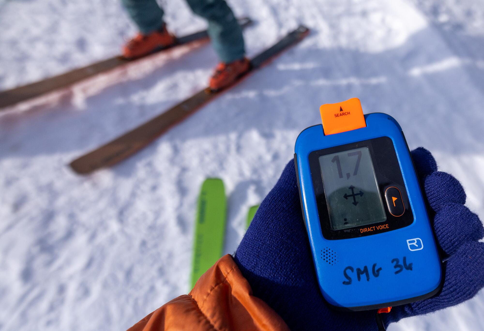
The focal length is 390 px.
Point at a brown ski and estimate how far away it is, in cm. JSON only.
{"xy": [170, 116], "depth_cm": 196.7}
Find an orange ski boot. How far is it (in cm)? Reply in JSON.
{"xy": [147, 43], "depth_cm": 226.9}
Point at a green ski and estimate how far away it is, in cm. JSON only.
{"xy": [209, 227], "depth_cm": 159.0}
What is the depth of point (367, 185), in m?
1.09
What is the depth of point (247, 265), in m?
1.04
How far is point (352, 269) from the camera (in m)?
1.01
